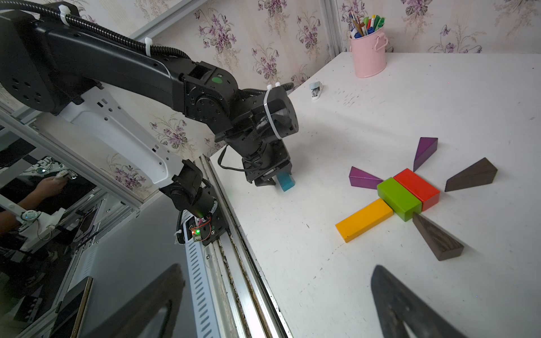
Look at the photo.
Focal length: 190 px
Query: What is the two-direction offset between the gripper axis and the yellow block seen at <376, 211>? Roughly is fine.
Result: 17 cm right / 12 cm down
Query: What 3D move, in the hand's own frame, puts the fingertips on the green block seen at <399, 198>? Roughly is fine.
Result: 20 cm right / 9 cm down / 19 cm forward
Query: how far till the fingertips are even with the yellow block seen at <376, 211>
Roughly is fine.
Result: 20 cm
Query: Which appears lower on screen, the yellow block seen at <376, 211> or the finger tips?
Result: the finger tips
